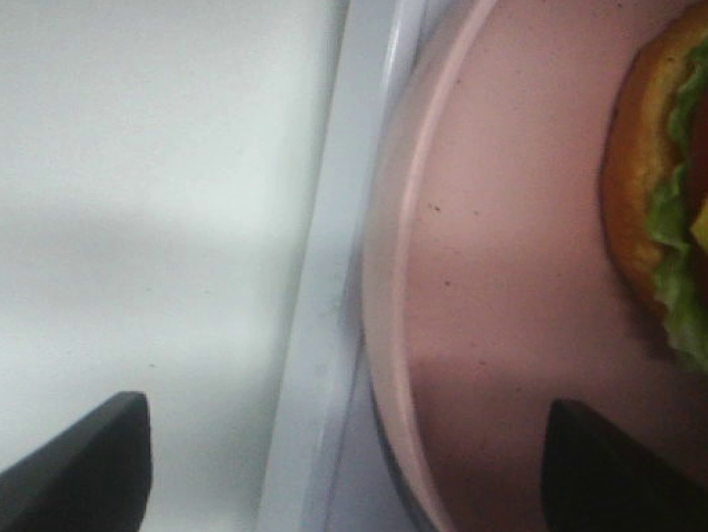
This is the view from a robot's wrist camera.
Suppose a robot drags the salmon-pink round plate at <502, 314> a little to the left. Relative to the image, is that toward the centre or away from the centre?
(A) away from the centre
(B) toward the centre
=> (B) toward the centre
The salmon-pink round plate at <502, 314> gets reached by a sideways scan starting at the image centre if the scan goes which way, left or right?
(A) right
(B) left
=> (A) right
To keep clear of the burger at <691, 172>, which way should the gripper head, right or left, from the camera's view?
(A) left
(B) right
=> (A) left
